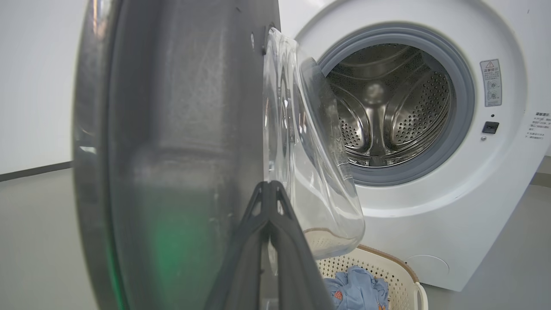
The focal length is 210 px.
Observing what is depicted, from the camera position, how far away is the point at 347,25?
0.374 metres

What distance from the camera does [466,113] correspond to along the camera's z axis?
367 millimetres

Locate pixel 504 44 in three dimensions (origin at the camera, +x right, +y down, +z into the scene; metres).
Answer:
(0.355, -0.166, 0.304)

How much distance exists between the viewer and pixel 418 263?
1.694 feet

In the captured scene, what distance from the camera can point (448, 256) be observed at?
478 millimetres

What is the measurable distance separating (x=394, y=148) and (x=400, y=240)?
358 millimetres

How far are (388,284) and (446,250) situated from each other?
0.156 metres

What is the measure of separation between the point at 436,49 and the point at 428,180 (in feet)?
0.845

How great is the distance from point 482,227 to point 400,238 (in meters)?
0.162

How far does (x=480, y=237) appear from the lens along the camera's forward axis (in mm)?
431

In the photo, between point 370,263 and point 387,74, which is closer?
point 370,263

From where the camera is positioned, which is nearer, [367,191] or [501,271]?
[367,191]

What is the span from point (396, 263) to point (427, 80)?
0.537 m

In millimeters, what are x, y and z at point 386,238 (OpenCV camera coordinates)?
(276, 215, 519)

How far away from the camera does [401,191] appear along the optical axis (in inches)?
18.61

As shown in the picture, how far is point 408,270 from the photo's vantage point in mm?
463

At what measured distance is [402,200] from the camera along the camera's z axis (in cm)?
48.0

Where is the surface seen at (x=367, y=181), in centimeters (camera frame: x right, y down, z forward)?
(21.8, 7.1, 49.6)

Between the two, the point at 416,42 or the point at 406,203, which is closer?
the point at 416,42

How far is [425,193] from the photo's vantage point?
0.453 m

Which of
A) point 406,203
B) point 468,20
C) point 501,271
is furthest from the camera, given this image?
point 501,271

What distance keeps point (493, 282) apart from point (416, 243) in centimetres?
31.9

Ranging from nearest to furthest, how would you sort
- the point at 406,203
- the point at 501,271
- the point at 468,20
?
the point at 468,20, the point at 406,203, the point at 501,271
